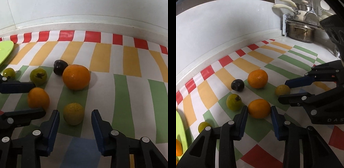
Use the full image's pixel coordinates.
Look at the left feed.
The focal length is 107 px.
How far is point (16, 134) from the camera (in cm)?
11.9
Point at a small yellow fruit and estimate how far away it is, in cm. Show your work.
Location: (74, 113)
Endpoints: (73, 102), (73, 125)
Size in the image = 125 − 102 = 23 px
True size ≈ 2.6 cm
Depth = focal length × true size ÷ size in the image = 107 × 2.6 ÷ 23 = 12.1 cm
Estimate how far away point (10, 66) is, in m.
0.22
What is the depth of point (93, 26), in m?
0.25
